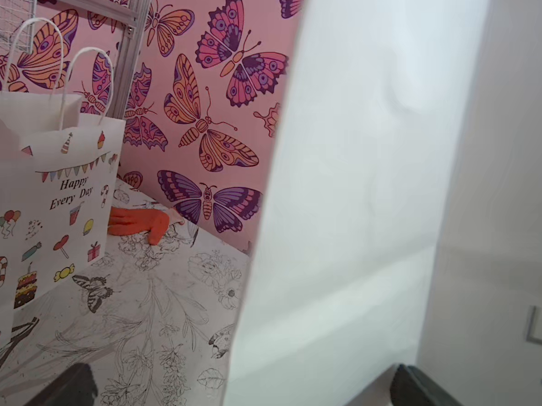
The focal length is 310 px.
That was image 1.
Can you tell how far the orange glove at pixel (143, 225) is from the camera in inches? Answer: Approximately 28.1 inches.
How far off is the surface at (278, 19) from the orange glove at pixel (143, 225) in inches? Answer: Somewhere around 21.2 inches.
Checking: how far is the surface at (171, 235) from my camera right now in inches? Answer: It's about 29.2 inches away.
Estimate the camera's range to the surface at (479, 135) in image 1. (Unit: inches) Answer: Depth: 3.2 inches.
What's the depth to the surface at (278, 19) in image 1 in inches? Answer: Estimated at 27.6 inches.
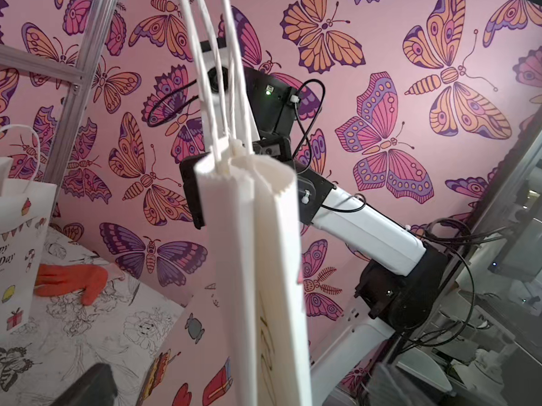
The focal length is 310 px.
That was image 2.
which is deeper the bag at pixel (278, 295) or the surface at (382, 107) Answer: The surface at (382, 107) is further away.
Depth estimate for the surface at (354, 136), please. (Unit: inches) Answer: It's 28.6 inches away.
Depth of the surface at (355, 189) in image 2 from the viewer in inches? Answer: Close to 29.3 inches.
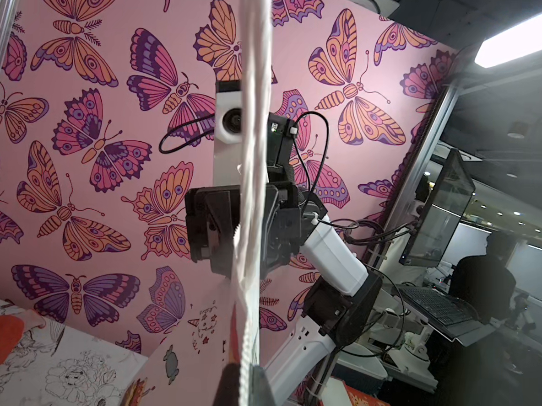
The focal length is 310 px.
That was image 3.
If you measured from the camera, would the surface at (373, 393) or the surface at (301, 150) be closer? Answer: It's the surface at (301, 150).
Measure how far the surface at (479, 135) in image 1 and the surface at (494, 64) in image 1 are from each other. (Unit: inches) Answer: It comes to 0.6 inches.
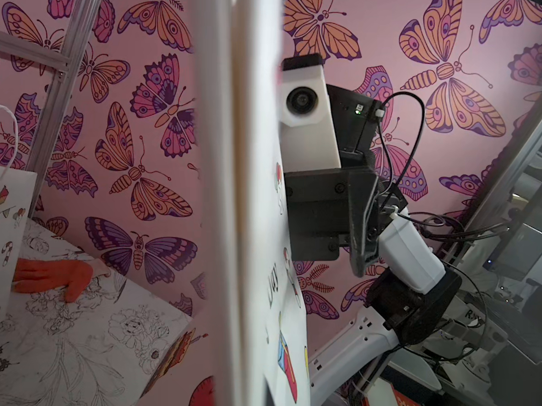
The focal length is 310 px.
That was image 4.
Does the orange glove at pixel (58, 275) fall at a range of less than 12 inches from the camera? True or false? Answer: False.
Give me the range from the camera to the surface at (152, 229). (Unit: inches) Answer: About 30.9 inches.
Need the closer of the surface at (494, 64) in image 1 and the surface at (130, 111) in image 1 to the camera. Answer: It's the surface at (494, 64) in image 1.
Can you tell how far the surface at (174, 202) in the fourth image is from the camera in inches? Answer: Roughly 30.2 inches from the viewpoint.
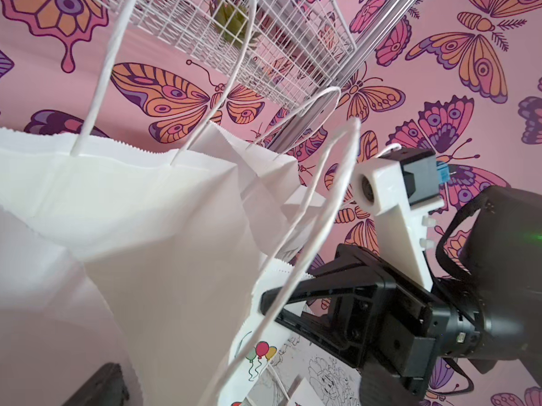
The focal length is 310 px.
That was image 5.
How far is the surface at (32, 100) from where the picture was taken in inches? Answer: Approximately 12.2 inches.
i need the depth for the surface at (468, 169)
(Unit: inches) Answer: I'd say 25.3 inches.
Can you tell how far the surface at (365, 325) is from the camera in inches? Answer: 8.4 inches or so.
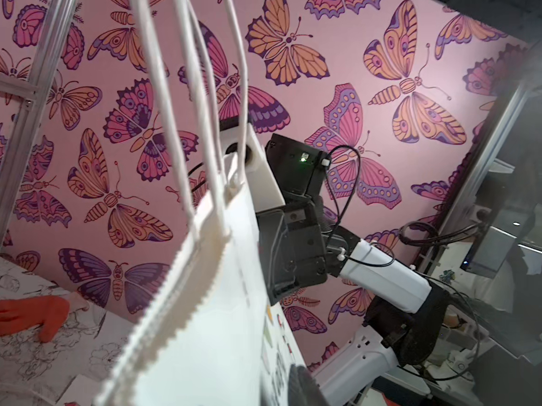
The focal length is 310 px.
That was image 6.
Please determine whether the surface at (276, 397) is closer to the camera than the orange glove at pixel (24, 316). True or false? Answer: True.
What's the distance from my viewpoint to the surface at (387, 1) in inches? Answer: Maybe 27.8 inches.
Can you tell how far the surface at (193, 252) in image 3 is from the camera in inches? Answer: Looks like 10.9 inches.
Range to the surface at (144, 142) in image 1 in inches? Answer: The depth is 33.6 inches.
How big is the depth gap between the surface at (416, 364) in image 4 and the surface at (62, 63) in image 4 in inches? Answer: 13.0 inches behind.
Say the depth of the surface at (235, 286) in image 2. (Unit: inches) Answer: It's 2.5 inches away.
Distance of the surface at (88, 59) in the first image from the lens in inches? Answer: 27.3 inches.
